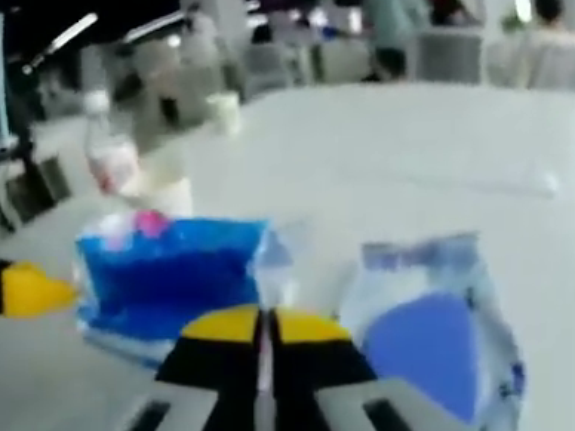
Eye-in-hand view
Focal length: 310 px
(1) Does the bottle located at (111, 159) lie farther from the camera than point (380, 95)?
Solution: No.
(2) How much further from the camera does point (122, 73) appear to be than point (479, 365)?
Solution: 3.873 m.
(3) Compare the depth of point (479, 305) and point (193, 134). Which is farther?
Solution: Point (193, 134).
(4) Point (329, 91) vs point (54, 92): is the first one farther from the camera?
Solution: No.
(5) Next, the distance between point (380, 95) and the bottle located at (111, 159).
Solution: 0.684 m.
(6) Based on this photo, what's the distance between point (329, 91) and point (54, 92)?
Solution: 4.691 m.
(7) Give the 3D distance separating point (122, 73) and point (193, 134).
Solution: 4.491 m.
